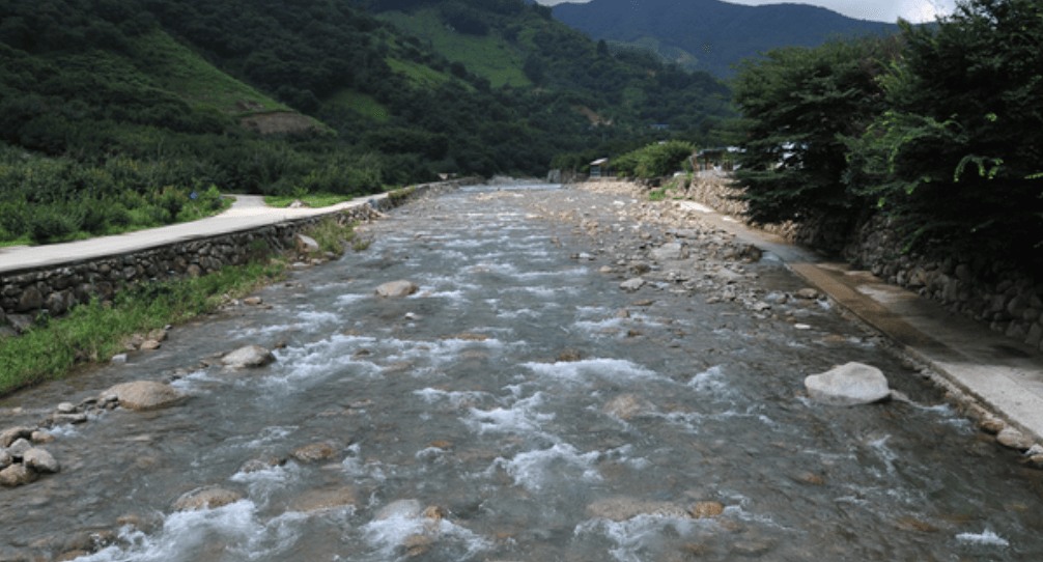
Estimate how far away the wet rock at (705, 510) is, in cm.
419.9
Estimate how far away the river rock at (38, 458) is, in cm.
466.4
